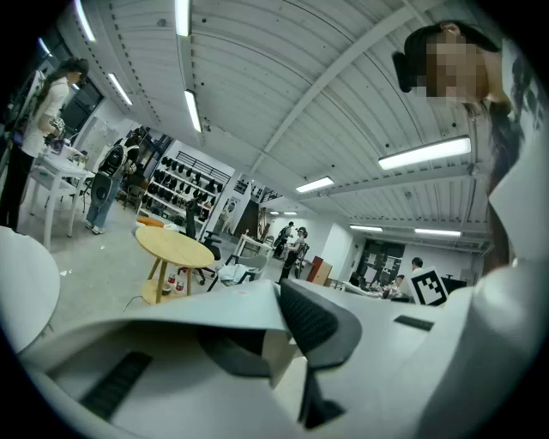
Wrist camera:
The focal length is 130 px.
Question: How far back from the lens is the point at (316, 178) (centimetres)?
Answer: 327

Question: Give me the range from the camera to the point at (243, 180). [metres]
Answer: 6.94

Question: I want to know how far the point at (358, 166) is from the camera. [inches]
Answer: 85

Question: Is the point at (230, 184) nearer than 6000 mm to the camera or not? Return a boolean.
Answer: True

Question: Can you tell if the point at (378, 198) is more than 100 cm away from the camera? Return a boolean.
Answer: True

